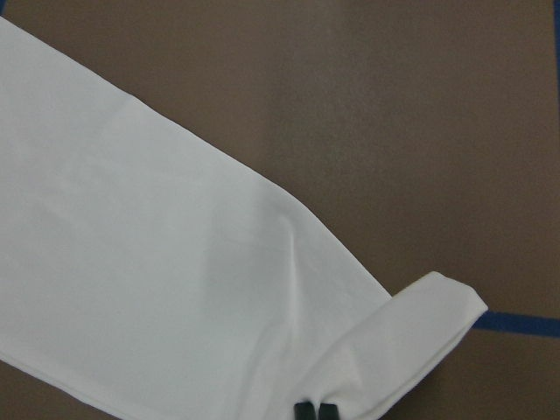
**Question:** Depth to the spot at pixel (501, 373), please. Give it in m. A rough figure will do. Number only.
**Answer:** 0.22

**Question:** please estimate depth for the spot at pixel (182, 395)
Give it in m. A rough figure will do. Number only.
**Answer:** 0.23

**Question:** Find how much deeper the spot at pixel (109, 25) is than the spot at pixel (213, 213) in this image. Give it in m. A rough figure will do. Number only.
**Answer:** 0.04

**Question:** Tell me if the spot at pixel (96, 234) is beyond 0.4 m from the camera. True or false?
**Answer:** false

